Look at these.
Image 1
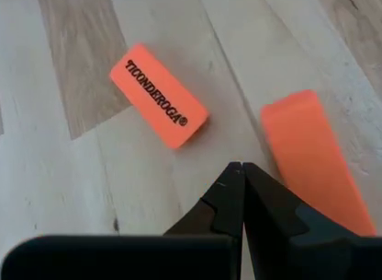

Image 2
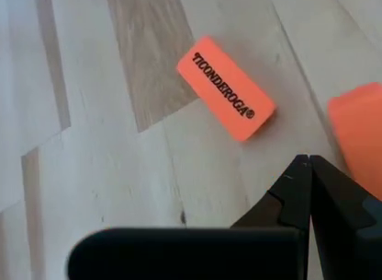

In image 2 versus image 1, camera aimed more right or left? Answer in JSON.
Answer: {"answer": "left"}
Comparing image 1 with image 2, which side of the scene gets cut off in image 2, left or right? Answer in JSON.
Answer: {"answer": "right"}
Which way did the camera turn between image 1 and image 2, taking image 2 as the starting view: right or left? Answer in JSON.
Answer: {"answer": "right"}
